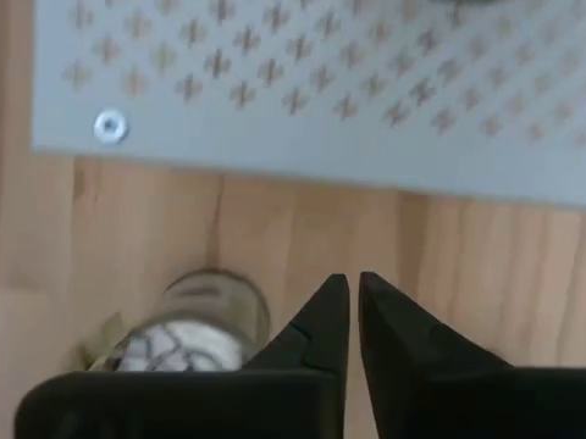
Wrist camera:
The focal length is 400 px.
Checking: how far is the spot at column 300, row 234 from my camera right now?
0.268m from the camera.
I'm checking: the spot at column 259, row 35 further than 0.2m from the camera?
no
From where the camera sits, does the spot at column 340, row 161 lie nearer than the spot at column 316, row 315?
no
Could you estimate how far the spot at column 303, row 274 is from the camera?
About 0.271m.
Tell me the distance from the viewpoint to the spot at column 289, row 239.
I'd estimate 0.268m.
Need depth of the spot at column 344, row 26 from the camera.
That's 0.123m.
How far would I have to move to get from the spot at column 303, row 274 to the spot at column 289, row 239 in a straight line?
Just about 0.026m.
